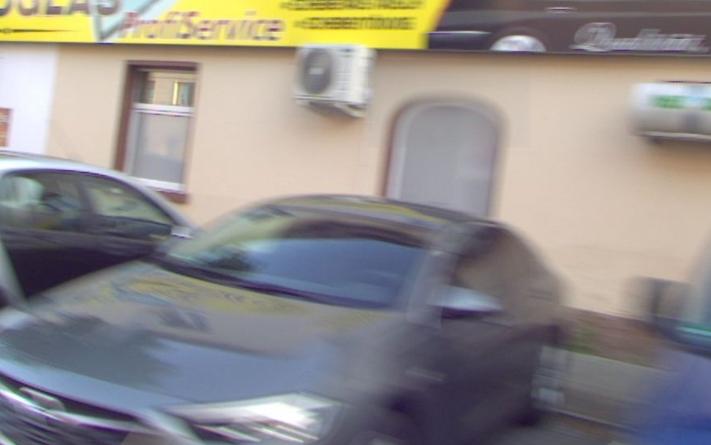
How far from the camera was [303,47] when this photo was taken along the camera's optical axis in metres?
9.61

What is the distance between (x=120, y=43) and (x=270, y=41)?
267 cm

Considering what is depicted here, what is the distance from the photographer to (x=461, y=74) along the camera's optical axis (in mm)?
9134

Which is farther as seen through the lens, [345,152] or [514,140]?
[345,152]

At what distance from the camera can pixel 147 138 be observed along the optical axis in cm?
1176

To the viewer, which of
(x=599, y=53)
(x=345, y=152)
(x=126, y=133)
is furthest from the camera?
(x=126, y=133)

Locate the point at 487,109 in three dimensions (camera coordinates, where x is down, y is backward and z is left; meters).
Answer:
(-1.26, -9.30, -1.51)

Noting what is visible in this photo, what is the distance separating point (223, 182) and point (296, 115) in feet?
4.55

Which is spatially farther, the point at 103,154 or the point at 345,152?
the point at 103,154

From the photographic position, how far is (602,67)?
8.42m

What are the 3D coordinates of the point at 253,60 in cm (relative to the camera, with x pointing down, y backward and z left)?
(-206, -1055, 136)

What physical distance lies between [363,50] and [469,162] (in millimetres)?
1762

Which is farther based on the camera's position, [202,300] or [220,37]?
[220,37]

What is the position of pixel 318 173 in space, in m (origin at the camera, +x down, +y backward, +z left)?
(-0.60, -10.02, 0.47)

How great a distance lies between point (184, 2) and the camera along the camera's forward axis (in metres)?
10.9

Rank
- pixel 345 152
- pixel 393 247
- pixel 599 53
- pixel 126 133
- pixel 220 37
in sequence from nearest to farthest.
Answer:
1. pixel 393 247
2. pixel 599 53
3. pixel 345 152
4. pixel 220 37
5. pixel 126 133

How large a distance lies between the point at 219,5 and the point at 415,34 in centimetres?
297

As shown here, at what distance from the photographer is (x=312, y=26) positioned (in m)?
9.92

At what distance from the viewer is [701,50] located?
7796mm

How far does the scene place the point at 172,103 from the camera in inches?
453

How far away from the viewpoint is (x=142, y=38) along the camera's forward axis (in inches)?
443

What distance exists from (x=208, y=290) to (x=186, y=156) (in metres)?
7.89

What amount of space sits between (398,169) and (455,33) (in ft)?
5.62
